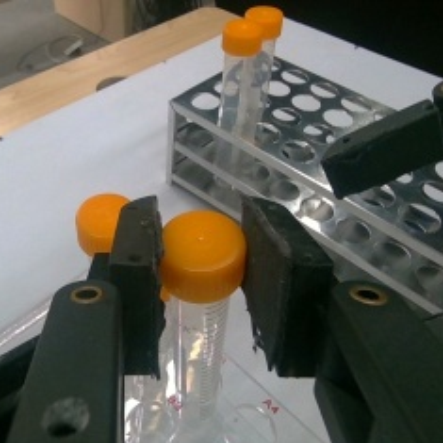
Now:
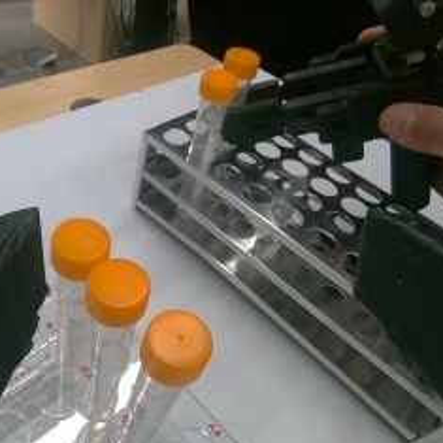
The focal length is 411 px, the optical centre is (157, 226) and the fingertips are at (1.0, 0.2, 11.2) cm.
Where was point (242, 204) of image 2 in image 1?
[283, 165]
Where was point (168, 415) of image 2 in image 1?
[221, 392]
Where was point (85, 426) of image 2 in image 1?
[139, 408]
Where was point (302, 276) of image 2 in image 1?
[357, 235]
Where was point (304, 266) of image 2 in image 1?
[359, 224]
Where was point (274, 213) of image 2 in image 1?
[318, 170]
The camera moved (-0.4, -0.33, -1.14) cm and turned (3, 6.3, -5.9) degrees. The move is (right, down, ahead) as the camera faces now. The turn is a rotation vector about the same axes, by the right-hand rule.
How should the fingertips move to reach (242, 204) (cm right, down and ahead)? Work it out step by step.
Same point in image 1: (283, 165)
Lens distortion: small
Without the rotation = (283, 165) rotated by (-3, -6.3, 5.9) degrees = (239, 199)
Shift in y = 199 − 204 = -5 px, too small to triangulate
Depth ≈ 24.5 cm
Right of the camera = (x − centre x) × depth / focal length = (242 − 157) × 24.5 / 411 = 5.1 cm
Down from the camera = (y − centre y) × depth / focal length = (204 − 226) × 24.5 / 411 = -1.3 cm
Offset = (right, down, depth) − fingertips = (5.1, -1.3, 24.5) − (1.0, 0.2, 11.2) = (4.1, -1.5, 13.3) cm
Between the fingers? no
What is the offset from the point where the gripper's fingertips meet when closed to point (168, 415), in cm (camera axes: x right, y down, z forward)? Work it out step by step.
Same point in image 1: (221, 392)
Lens distortion: small
Without the rotation = (221, 392) rotated by (-3, -6.3, 5.9) degrees = (158, 419)
Shift in x = 158 − 168 = -10 px
Pixels from centre = 158 − 157 = 1 px
Depth = (focal length × move right − pixels from centre × move ahead) / shift = (411 × (-0.4) − 1 × (-1.14)) / (-10) = (-164.4 − (-1.14)) / (-10) = -163.26 / (-10) = 16.3 cm
Right of the camera = (x − centre x) × depth / focal length = (168 − 157) × 16.3 / 411 = 0.4 cm
Down from the camera = (y − centre y) × depth / focal length = (415 − 226) × 16.3 / 411 = 7.5 cm
Offset = (right, down, depth) − fingertips = (0.4, 7.5, 16.3) − (1.0, 0.2, 11.2) = (-0.6, 7.3, 5.1) cm
Between the fingers? no
